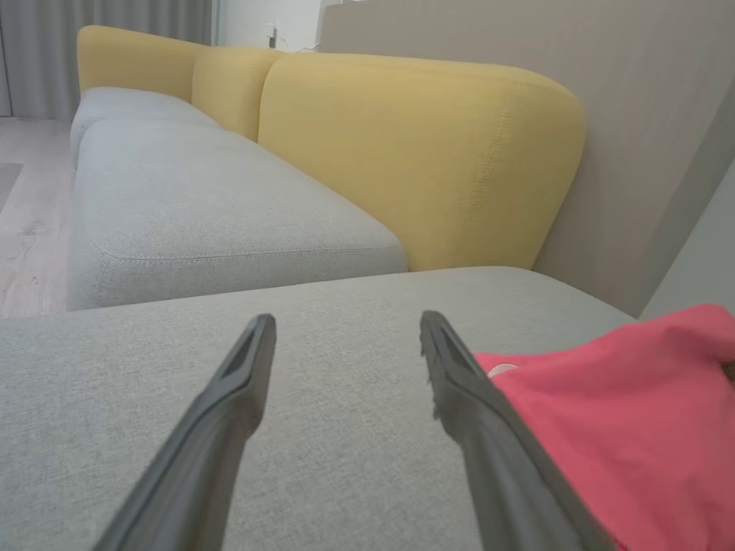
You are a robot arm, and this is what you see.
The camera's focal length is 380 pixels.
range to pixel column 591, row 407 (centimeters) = 24.5
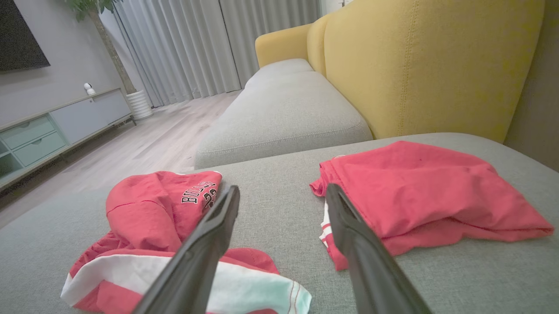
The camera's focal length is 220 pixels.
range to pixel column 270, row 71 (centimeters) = 191.5
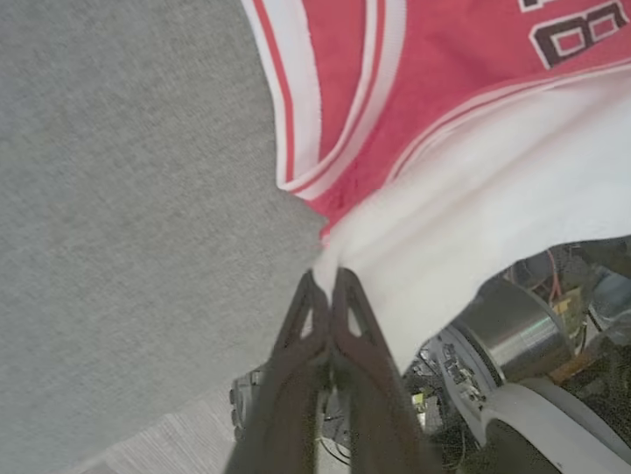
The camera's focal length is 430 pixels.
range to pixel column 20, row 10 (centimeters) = 14.6
